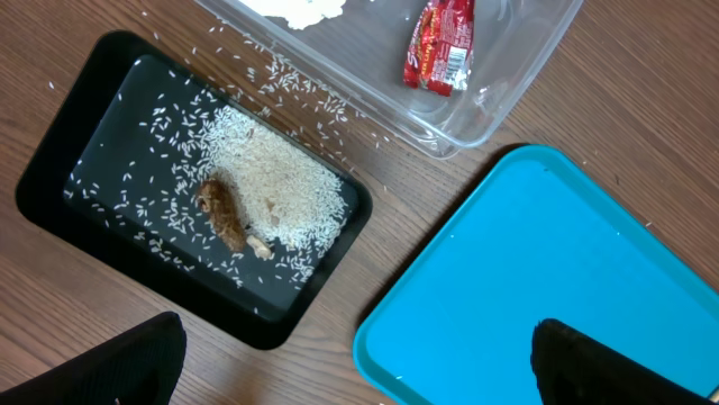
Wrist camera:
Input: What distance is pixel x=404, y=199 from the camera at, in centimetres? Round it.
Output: ~37 cm
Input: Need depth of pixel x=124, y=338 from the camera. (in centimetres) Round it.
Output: ~8 cm
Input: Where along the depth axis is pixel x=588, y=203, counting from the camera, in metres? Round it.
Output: ~0.38 m
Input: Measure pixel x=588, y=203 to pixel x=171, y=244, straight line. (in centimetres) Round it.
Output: ~43 cm
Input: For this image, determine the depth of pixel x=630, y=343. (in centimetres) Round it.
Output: ~41 cm
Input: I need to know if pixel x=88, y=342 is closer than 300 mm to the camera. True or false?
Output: false
